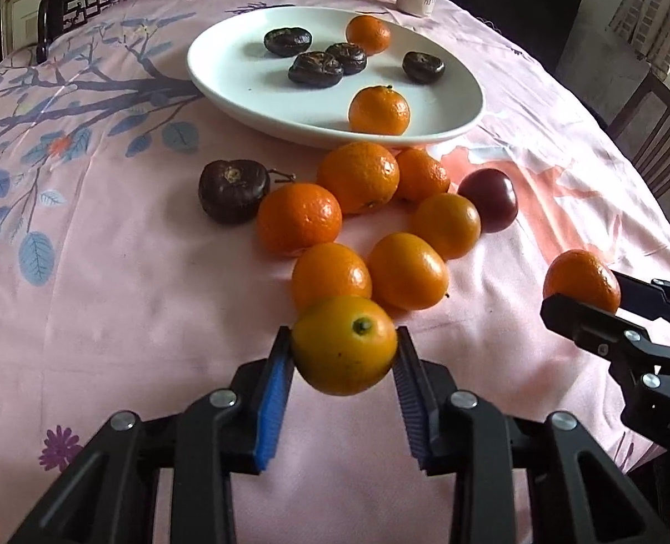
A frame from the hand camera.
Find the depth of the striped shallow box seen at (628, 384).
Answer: I can't answer that: there isn't a striped shallow box in the photo.
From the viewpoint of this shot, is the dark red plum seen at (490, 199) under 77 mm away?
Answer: No
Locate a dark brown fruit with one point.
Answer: (233, 189)
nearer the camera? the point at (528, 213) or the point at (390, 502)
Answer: The point at (390, 502)
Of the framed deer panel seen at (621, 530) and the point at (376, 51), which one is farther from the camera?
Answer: I don't see the framed deer panel anywhere in the frame.
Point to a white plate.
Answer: (241, 61)
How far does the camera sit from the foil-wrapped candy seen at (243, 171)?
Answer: I don't see a foil-wrapped candy.
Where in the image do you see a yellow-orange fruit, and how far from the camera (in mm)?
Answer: (344, 351), 98 mm
